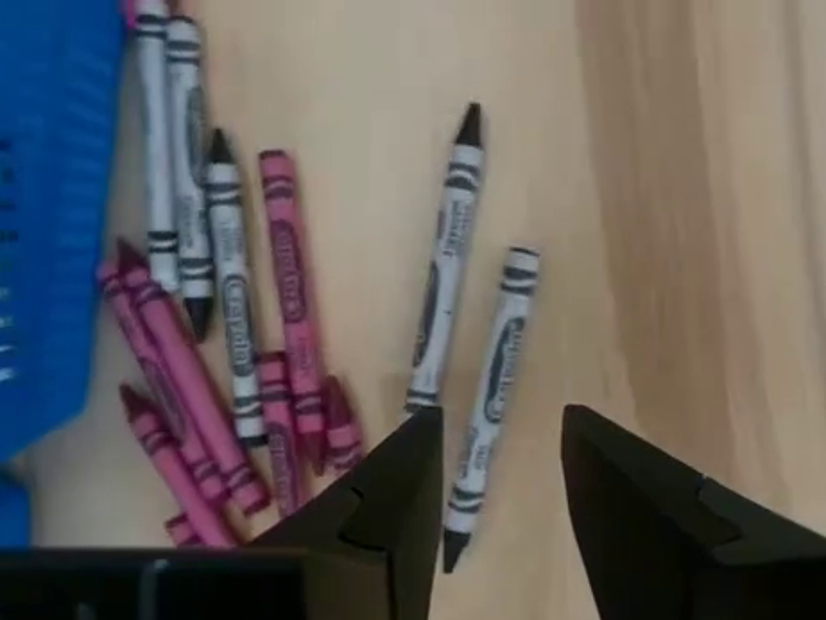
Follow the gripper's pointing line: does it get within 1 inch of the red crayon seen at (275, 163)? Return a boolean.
False
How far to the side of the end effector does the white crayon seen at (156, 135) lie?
3.7 inches left.
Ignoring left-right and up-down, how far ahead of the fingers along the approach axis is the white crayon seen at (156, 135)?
3.0 inches.
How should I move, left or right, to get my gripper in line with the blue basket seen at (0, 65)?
Left.
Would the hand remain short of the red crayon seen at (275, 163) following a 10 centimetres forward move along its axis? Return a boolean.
False
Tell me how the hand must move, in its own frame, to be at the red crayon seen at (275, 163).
2.3 inches left, then 1.6 inches up, then 2.8 inches forward.
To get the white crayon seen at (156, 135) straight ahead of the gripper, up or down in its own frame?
Up.
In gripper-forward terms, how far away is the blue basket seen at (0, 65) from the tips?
1.7 inches.
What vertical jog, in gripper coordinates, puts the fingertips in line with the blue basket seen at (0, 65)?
2.6 inches up.
